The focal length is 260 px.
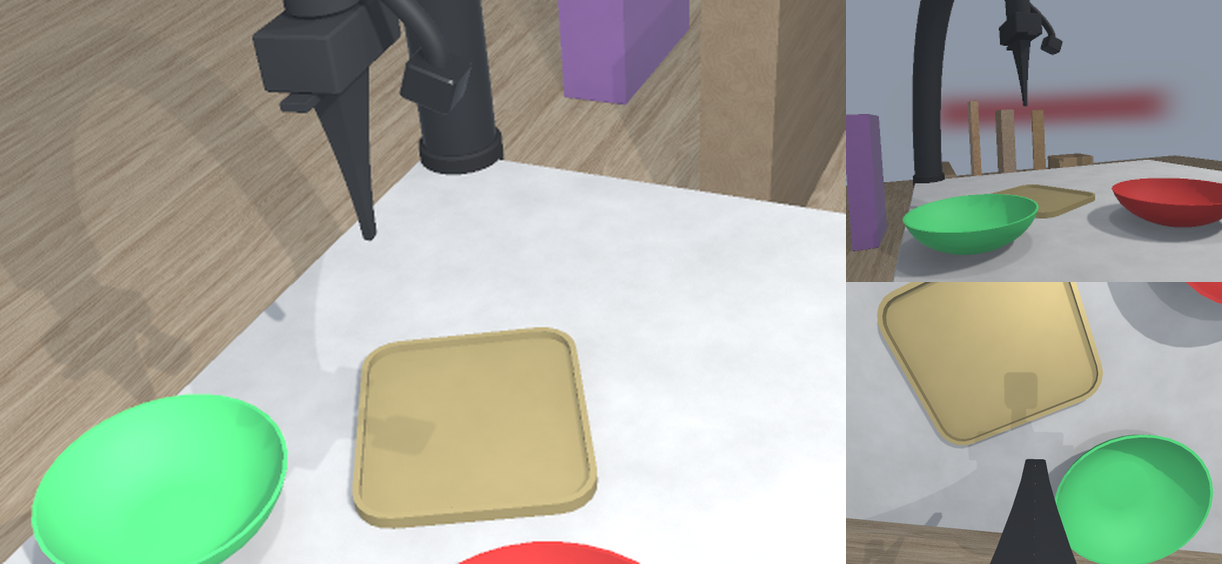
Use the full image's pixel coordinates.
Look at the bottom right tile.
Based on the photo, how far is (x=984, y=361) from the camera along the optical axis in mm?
287

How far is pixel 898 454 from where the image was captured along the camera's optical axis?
327 mm

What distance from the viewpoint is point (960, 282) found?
260 mm

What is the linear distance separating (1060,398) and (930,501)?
221 millimetres

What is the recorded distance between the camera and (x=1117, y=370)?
0.294m

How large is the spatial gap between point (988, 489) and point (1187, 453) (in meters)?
0.241

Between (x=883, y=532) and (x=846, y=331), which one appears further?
(x=883, y=532)

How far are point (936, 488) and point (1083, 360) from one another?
24.6 cm

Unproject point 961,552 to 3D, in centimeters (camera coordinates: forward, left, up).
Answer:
(123.2, 33.8, -60.9)

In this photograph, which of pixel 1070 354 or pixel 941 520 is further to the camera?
pixel 941 520

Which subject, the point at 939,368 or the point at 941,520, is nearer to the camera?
the point at 939,368

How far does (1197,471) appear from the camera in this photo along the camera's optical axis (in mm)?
298

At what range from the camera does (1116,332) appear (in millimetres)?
281

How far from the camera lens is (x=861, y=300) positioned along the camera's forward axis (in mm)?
268

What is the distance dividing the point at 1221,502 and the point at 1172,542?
3.68 inches

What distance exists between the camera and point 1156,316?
0.904ft

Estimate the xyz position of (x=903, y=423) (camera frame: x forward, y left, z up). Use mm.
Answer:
(313, 156, 0)
